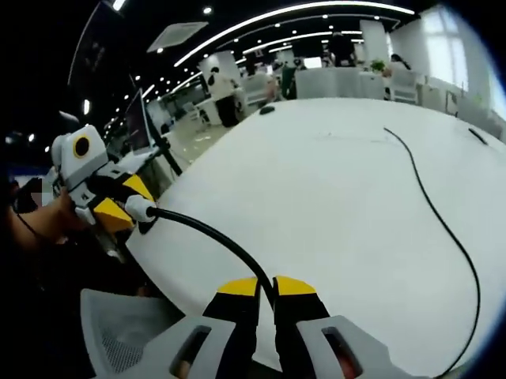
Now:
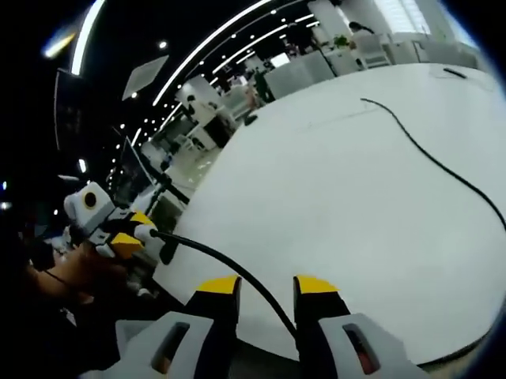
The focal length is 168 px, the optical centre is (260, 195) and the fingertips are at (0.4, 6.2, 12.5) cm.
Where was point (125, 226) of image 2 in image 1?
[115, 190]
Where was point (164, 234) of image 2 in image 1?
[162, 212]
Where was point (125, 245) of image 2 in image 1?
[111, 218]
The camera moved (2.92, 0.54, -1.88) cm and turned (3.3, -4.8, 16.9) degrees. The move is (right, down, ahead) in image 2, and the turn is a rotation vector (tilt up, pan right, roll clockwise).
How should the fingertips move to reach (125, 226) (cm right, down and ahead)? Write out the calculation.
Same point in image 1: (115, 190)
Lens distortion: too large to triangulate
Depth by eye ≈ 16.7 cm
Right of the camera ≈ -18.0 cm
Down from the camera ≈ 4.1 cm
From the fingertips = (right, down, depth) - fingertips = (-18.0, 4.1, 16.7) - (0.4, 6.2, 12.5) = (-18.4, -2.1, 4.2) cm
Would closing now pinch that exact spot? no
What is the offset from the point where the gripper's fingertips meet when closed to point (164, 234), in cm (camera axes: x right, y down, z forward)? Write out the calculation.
Same point in image 1: (162, 212)
Lens distortion: too large to triangulate
Depth by eye ≈ 13.4 cm
Right of the camera ≈ -8.9 cm
Down from the camera ≈ 3.6 cm
From the fingertips = (right, down, depth) - fingertips = (-8.9, 3.6, 13.4) - (0.4, 6.2, 12.5) = (-9.3, -2.6, 0.9) cm
Would closing now pinch that exact spot? no
